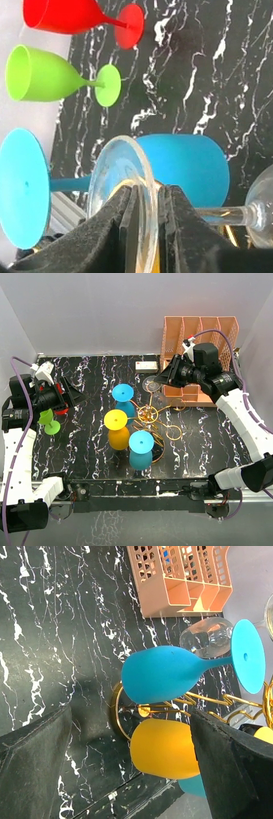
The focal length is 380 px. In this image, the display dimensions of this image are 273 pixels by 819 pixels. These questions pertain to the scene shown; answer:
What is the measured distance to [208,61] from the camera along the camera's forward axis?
51.5 cm

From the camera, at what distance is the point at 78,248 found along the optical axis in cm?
8.2

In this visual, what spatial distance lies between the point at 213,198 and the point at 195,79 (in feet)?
0.85

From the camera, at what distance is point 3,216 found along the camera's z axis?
0.26 metres

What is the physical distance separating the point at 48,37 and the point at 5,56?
9.5cm

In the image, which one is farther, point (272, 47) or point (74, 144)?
point (74, 144)

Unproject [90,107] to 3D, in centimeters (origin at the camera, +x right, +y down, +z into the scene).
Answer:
(-8.5, -5.3, 73.1)

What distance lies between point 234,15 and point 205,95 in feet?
0.35

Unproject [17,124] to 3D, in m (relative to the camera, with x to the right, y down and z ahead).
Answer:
(-0.249, -0.025, 0.828)

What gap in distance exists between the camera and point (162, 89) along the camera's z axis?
23.00 inches

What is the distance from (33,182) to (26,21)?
0.39 m

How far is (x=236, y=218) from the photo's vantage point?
215mm

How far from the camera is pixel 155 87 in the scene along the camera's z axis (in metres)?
0.60

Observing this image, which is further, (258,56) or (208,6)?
(208,6)

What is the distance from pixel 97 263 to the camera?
0.07 meters

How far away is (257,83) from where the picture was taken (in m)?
0.46

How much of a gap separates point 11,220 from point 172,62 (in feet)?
1.25

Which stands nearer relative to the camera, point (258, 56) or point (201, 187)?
point (201, 187)

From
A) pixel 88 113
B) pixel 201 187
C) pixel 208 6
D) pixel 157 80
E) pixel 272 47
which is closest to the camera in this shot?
pixel 201 187

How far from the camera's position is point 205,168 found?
0.31 m

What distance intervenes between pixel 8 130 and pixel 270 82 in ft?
1.87

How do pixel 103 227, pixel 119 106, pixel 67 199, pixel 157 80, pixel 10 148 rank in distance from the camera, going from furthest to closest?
pixel 67 199
pixel 119 106
pixel 157 80
pixel 10 148
pixel 103 227

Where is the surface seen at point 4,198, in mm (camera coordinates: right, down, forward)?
(-88, 42, 264)
